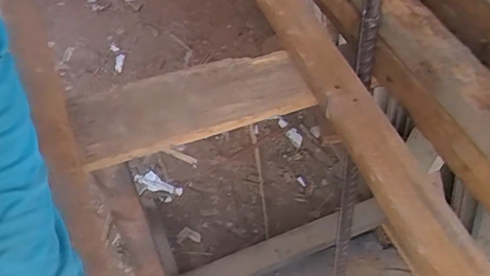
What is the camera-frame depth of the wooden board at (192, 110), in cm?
65.8
